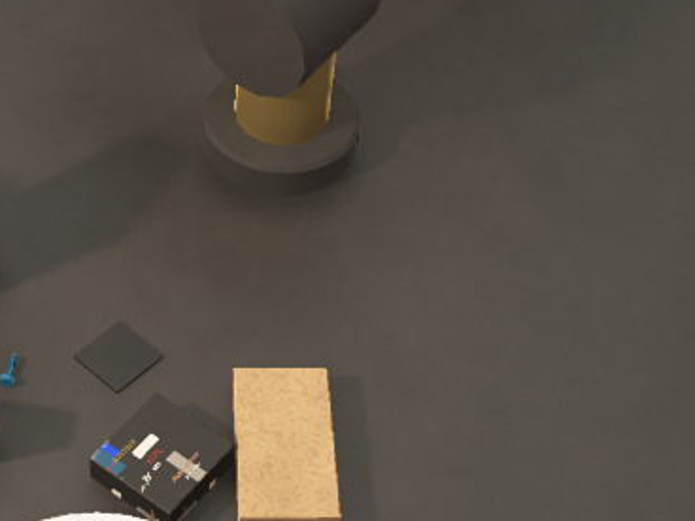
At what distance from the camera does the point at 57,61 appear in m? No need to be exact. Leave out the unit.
1.4

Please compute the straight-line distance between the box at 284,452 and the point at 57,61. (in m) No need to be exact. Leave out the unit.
0.5

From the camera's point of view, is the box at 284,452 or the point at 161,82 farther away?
point at 161,82

